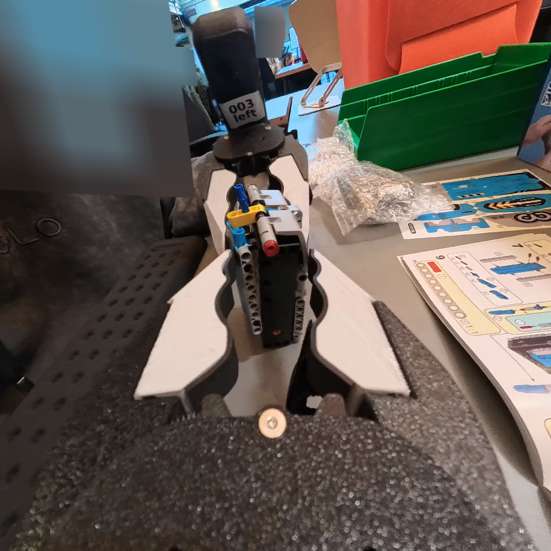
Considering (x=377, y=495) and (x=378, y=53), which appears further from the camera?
(x=378, y=53)

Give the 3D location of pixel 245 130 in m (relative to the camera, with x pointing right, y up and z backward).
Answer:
(-0.031, 0.150, -0.239)

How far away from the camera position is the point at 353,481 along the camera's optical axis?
4.3cm

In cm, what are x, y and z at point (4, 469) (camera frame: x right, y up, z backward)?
(-18.7, -13.4, -15.9)

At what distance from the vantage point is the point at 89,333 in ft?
0.792

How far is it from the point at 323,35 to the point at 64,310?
3.857 ft

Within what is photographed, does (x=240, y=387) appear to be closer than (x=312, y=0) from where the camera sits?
Yes

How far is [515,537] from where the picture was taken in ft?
0.131

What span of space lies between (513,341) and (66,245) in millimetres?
425

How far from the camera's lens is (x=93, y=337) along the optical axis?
0.235 meters

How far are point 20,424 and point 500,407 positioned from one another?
1.115 feet

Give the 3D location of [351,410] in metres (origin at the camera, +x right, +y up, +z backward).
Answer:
(0.022, -0.039, -0.066)

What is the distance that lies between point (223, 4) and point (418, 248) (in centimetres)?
616.8

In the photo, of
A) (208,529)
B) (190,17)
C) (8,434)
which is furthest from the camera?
(190,17)

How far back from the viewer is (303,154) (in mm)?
212

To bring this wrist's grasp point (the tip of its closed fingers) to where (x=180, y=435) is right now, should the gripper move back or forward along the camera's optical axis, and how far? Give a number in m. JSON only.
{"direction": "back", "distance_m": 0.103}

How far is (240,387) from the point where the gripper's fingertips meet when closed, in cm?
11.3

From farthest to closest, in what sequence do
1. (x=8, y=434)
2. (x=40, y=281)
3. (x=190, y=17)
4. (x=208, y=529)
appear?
(x=190, y=17) > (x=40, y=281) > (x=8, y=434) > (x=208, y=529)

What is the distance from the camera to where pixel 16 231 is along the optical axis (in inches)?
9.31

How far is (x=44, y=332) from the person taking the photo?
0.252 metres

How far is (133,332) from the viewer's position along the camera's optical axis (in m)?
0.228

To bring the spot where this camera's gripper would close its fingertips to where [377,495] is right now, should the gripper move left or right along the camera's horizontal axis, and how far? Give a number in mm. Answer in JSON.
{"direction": "right", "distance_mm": 19}

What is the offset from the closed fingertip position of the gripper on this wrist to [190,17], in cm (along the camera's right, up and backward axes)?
(-152.4, 463.1, -400.4)

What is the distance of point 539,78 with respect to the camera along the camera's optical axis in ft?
0.950

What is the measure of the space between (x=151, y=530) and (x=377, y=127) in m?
0.424

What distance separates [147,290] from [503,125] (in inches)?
20.98

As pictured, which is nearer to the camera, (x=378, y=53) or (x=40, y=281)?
(x=40, y=281)
